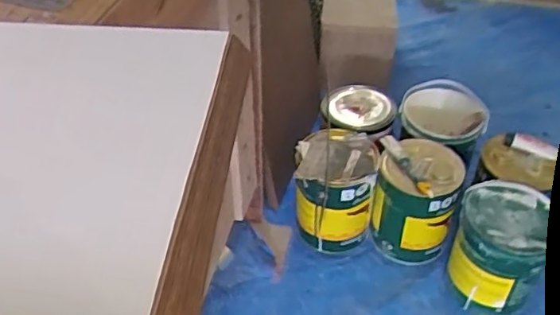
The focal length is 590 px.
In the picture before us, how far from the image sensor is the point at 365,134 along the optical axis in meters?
1.20

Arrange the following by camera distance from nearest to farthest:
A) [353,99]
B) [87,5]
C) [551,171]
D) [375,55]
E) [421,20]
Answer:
1. [87,5]
2. [551,171]
3. [353,99]
4. [375,55]
5. [421,20]

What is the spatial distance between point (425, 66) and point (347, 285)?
847 millimetres

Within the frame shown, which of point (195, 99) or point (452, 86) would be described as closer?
point (195, 99)

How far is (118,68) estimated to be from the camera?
0.44m

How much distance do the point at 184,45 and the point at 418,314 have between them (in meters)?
0.85

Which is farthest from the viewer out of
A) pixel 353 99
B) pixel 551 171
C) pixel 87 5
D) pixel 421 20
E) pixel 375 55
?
pixel 421 20

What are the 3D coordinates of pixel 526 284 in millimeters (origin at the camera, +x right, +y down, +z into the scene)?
(434, 223, 1035)

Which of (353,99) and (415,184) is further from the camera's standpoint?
(353,99)

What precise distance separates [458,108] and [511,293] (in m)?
0.46

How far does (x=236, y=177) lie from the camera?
3.565ft

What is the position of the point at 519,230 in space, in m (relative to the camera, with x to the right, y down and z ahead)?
(0.415, 0.126, 1.018)

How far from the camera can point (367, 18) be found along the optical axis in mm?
1501

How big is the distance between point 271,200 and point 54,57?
914 mm

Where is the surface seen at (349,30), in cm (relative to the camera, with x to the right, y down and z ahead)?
(17.8, -32.4, 150.2)

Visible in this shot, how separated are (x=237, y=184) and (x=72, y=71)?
0.66 metres

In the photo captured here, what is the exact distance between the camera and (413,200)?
1126 millimetres

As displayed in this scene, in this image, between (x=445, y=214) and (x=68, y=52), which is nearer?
(x=68, y=52)

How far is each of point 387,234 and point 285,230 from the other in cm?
22.9

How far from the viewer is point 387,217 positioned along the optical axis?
1.17 metres

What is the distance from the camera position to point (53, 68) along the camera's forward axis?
442 mm

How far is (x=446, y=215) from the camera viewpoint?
1131 millimetres

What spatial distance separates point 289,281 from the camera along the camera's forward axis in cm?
119.5
